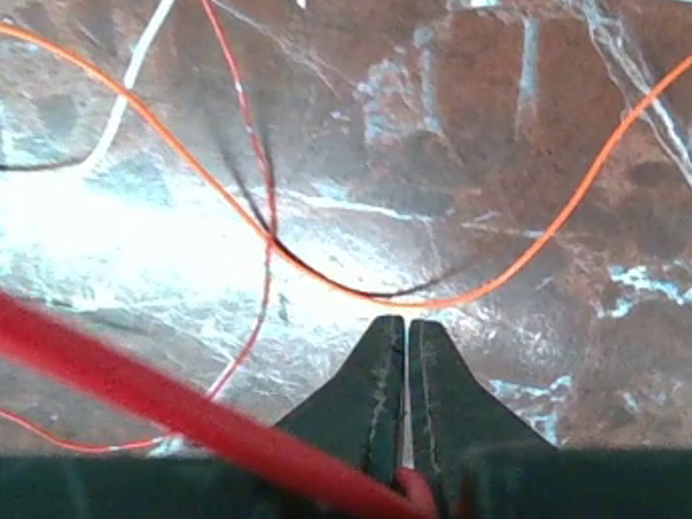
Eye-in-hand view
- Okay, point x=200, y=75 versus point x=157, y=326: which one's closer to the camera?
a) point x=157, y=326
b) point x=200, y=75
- b) point x=200, y=75
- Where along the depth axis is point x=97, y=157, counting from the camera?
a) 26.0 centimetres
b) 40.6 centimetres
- a) 26.0 centimetres
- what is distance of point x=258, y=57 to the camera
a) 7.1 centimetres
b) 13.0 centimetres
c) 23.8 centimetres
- c) 23.8 centimetres
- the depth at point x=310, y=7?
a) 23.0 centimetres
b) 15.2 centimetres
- a) 23.0 centimetres
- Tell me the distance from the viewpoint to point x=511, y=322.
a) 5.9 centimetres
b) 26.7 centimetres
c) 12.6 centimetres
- b) 26.7 centimetres
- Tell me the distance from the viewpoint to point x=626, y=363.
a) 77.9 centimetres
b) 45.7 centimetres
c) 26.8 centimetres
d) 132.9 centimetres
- c) 26.8 centimetres
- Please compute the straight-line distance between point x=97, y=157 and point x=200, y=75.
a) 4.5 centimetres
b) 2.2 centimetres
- a) 4.5 centimetres
